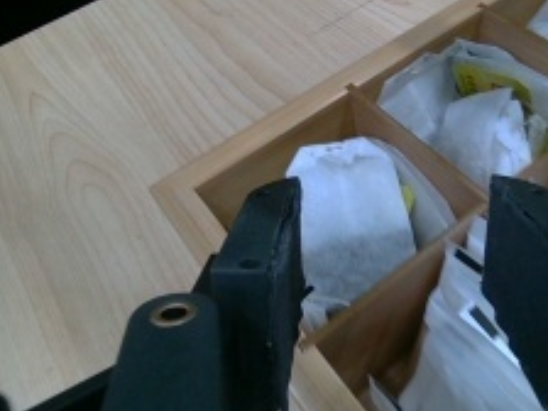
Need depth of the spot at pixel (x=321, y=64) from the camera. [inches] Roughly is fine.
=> 12 inches.
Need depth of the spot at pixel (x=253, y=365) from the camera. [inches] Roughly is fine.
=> 3 inches.
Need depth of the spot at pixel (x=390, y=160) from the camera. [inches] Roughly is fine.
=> 7 inches.
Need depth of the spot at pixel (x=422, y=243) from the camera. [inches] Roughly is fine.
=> 7 inches.
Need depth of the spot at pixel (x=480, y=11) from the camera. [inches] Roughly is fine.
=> 8 inches.
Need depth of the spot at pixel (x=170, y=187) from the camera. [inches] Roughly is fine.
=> 7 inches.
